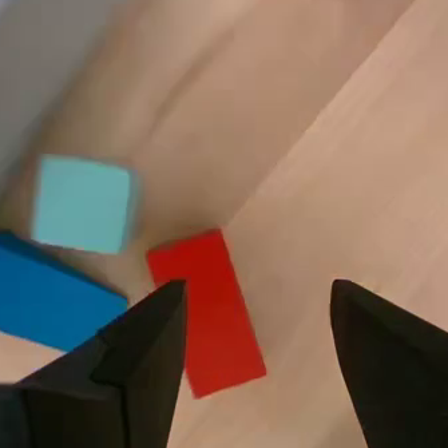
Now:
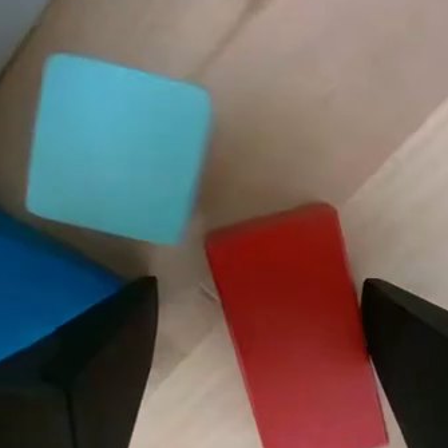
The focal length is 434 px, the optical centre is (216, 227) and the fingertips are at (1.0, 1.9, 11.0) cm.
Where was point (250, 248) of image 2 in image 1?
[169, 255]
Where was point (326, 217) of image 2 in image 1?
[216, 236]
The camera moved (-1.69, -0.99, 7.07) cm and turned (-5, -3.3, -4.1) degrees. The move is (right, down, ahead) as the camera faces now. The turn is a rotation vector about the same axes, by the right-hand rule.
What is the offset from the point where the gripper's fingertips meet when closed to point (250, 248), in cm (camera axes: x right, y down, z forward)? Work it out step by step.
In image 1: (169, 255)
Lens distortion: small
With the camera's turn undone = (169, 255) rotated by (5, 3.3, 4.1) degrees = (194, 215)
Shift in x = 194 - 250 = -56 px
Pixels from centre = 194 - 216 = -22 px
Depth = (focal length * move right - pixels from centre * move ahead) / shift = (434 * (-1.69) - (-22) * 7.07) / (-56) = (-733.46 - (-155.54)) / (-56) = -577.92 / (-56) = 10.3 cm
Right of the camera = (x - centre x) * depth / focal length = (250 - 216) * 10.3 / 434 = 0.8 cm
Down from the camera = (y - centre y) * depth / focal length = (248 - 227) * 10.3 / 434 = 0.5 cm
From the fingertips = (right, down, depth) - fingertips = (0.8, 0.5, 10.3) - (1.0, 1.9, 11.0) = (-0.2, -1.4, -0.7) cm
Would the fingertips close on that exact spot? maybe
